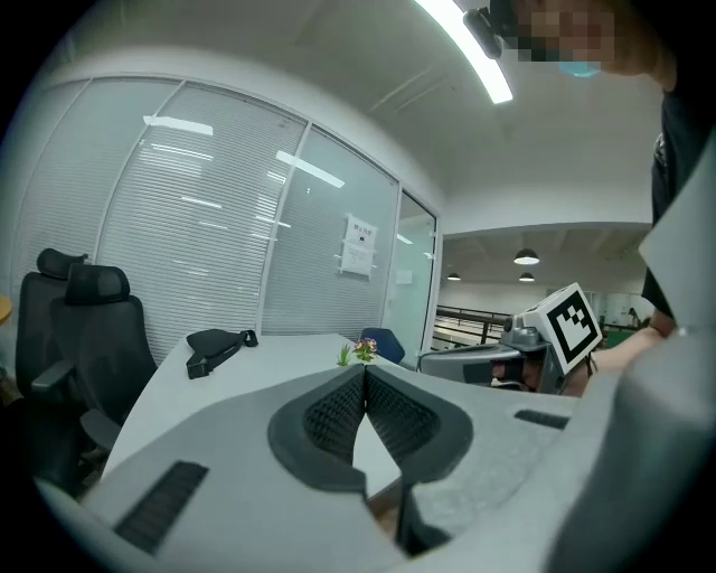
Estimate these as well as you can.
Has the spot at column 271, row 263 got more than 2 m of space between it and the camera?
No.
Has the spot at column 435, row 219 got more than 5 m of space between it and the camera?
No.
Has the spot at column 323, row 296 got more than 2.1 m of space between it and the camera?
No.
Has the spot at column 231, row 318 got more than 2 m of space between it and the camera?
No.
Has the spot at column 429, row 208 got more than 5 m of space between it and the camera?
No.
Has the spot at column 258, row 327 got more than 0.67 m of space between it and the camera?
Yes.
